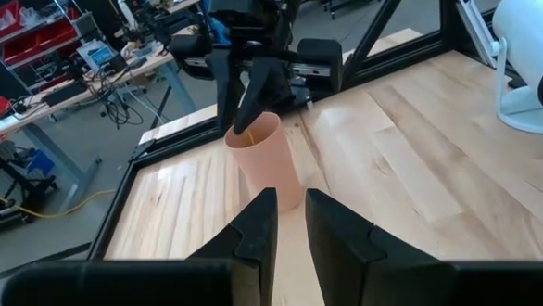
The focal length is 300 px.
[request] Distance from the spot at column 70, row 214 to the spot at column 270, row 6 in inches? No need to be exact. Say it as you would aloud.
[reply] one hundred five inches
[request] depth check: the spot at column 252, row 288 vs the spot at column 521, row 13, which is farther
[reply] the spot at column 521, row 13
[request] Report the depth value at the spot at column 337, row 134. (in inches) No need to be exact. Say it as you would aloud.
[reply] twenty-one inches
